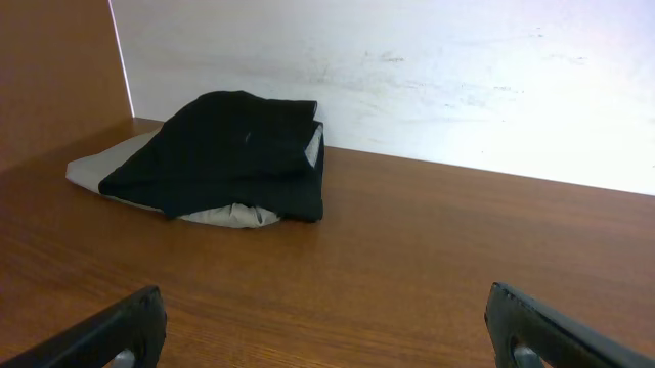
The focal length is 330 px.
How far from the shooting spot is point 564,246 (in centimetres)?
41.3

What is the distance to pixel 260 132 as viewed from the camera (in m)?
0.525

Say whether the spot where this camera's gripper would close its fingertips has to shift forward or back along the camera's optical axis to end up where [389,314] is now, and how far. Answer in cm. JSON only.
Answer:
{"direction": "forward", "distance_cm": 21.1}

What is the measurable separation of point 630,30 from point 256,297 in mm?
606

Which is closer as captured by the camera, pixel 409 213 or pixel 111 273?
pixel 111 273

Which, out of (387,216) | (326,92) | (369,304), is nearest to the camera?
(369,304)

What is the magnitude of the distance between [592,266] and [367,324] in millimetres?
290

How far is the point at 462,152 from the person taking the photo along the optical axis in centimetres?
59.3

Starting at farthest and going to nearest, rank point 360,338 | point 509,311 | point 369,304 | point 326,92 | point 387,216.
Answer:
point 326,92
point 387,216
point 369,304
point 360,338
point 509,311

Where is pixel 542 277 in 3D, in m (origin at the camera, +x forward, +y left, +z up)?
(0.362, -0.235, -0.102)

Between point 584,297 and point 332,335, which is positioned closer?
point 332,335

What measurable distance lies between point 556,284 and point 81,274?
1.594 ft

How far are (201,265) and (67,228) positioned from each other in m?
0.173

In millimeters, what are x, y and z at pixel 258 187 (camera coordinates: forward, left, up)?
(408, 86, -4)

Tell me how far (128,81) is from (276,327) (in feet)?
2.039

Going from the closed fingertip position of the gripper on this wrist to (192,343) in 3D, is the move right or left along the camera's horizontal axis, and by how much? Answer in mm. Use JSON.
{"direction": "left", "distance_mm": 108}

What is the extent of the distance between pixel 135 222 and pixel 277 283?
20.0 centimetres

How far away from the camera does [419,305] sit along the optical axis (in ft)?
1.043

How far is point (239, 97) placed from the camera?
0.599 metres

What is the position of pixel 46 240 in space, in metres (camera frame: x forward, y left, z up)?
(0.355, 0.305, -0.061)

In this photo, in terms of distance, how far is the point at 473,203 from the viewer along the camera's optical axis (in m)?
0.490

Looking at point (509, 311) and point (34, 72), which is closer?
point (509, 311)

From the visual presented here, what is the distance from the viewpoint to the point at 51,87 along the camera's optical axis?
534mm

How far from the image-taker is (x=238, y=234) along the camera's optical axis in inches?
15.31

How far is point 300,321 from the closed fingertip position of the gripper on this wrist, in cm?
21.7

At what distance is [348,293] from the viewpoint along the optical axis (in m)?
0.323

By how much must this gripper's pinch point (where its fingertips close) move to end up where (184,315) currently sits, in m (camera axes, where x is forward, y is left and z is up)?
(0.192, 0.124, -0.080)
